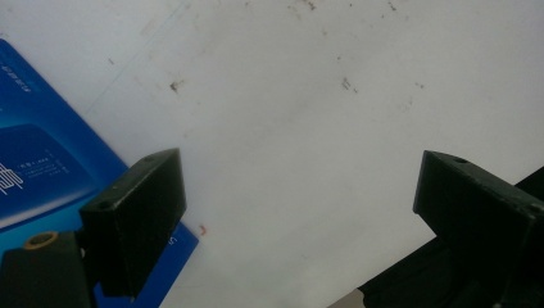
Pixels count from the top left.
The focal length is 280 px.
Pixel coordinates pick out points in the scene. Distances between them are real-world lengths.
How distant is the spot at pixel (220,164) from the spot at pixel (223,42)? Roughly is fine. around 4 inches
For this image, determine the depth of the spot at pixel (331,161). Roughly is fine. around 10 inches
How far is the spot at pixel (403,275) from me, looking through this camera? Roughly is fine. around 14 inches
